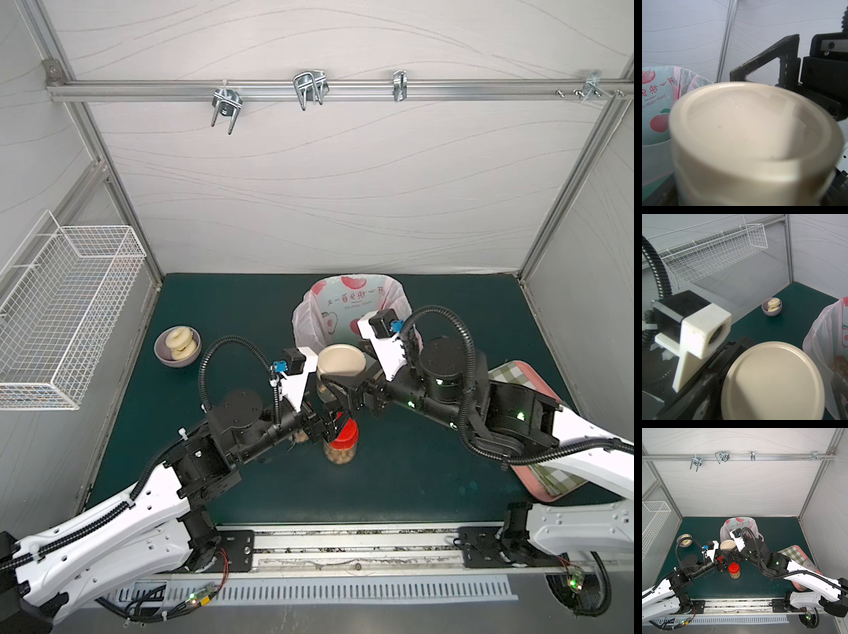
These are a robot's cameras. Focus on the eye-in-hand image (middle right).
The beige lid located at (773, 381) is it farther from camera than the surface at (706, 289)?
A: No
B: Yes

A

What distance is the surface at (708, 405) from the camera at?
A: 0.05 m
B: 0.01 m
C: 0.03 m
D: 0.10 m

D

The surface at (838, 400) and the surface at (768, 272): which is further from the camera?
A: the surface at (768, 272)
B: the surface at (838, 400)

A

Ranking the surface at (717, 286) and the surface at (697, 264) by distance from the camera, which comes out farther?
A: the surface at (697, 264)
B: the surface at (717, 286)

B

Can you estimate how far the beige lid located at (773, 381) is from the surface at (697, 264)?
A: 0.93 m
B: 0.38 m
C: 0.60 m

C

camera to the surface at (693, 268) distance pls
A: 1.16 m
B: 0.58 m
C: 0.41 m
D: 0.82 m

B

